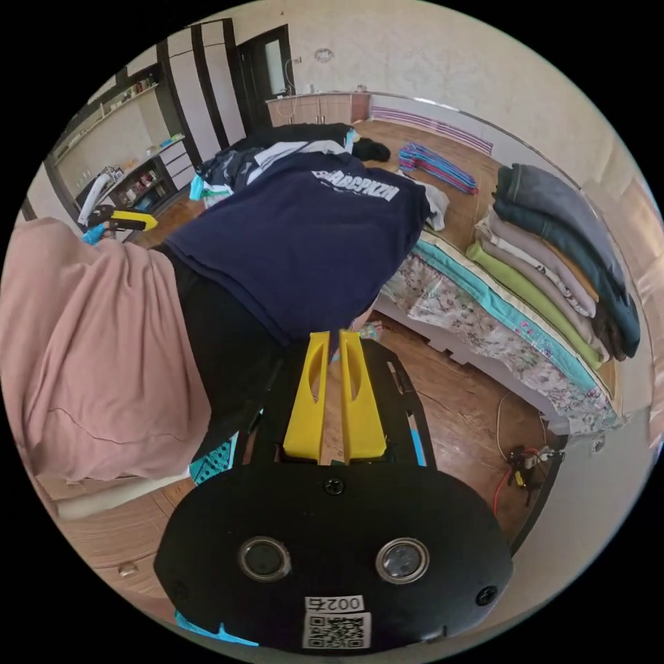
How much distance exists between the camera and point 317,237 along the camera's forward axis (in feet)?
1.174

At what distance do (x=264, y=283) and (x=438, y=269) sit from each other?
44.6 centimetres

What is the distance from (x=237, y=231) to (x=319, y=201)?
22.9 centimetres

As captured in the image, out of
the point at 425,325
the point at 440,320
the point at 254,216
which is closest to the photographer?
the point at 254,216

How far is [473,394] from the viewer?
32.77 inches

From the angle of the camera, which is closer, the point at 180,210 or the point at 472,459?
the point at 472,459

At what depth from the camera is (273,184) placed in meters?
0.467

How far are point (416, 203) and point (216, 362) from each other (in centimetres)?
60.7

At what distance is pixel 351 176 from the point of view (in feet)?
1.689

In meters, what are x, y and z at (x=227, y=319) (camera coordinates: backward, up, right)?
(-0.235, 0.020, -0.144)

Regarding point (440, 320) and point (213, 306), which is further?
point (440, 320)

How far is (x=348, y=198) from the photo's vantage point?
1.496ft

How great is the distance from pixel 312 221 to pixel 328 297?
20.5 centimetres

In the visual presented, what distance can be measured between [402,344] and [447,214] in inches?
25.20

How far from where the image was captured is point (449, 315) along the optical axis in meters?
0.572

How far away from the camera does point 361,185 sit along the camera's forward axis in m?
0.497

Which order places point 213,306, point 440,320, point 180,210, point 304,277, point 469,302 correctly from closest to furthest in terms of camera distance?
point 213,306 < point 304,277 < point 469,302 < point 440,320 < point 180,210

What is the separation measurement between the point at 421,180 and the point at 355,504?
2.973 feet

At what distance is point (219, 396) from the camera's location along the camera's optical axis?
0.687 ft

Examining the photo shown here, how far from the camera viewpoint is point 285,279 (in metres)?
0.296

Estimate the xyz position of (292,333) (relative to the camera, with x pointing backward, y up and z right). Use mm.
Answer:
(-274, 2, -60)

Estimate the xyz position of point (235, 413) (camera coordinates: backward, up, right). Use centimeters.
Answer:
(-23.0, -10.8, -13.5)

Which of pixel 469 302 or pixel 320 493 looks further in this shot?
pixel 469 302
